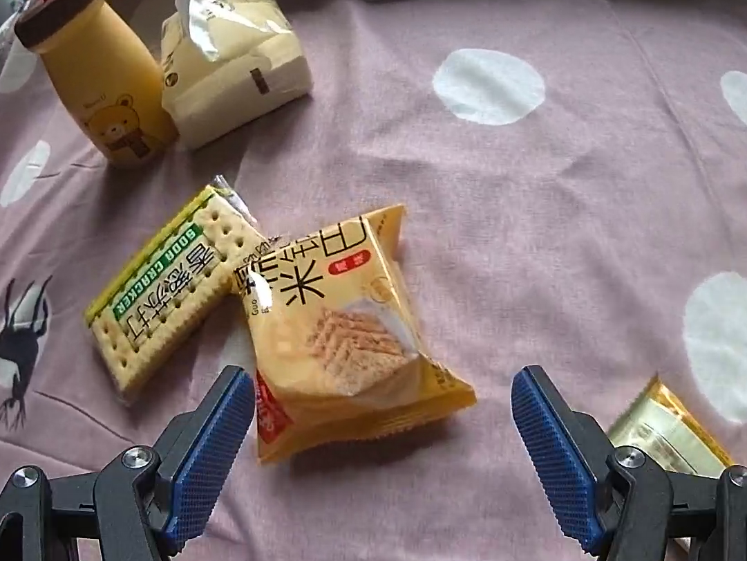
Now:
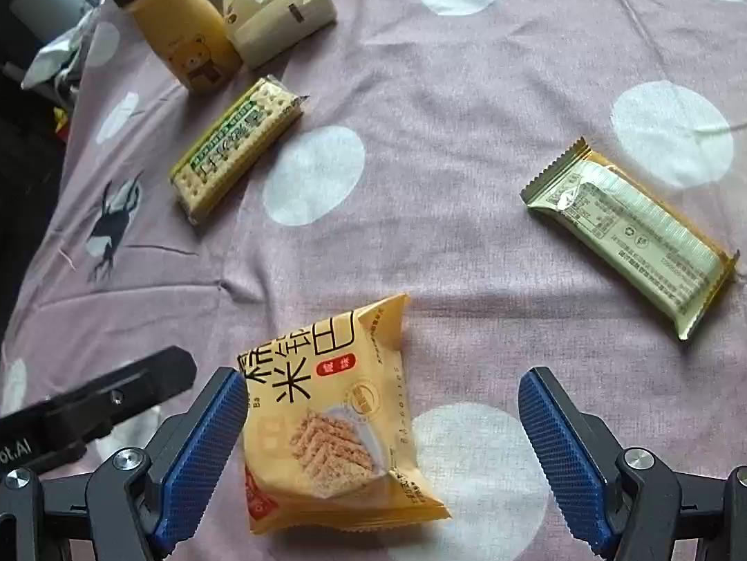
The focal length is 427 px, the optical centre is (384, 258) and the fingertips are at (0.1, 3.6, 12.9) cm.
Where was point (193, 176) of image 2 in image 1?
[118, 332]
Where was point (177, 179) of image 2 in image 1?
[96, 326]
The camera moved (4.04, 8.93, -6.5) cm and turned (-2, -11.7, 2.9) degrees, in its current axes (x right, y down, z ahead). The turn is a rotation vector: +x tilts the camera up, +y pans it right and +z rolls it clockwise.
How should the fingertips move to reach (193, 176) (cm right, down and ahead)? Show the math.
Same point in image 1: (118, 332)
Lens distortion: too large to triangulate
Depth ~ 26.2 cm
Right of the camera ~ -12.9 cm
Down from the camera ~ -5.5 cm
From the fingertips = (right, down, depth) - fingertips = (-12.9, -5.5, 26.2) - (0.1, 3.6, 12.9) = (-13.0, -9.1, 13.3) cm
Is that point where the fingertips would close? no
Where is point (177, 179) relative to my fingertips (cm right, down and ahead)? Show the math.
Same point in image 1: (96, 326)
Lens distortion: too large to triangulate
Depth ~ 26.9 cm
Right of the camera ~ -14.5 cm
Down from the camera ~ -5.5 cm
From the fingertips = (right, down, depth) - fingertips = (-14.5, -5.5, 26.9) - (0.1, 3.6, 12.9) = (-14.6, -9.1, 14.0) cm
Is that point where the fingertips would close? no
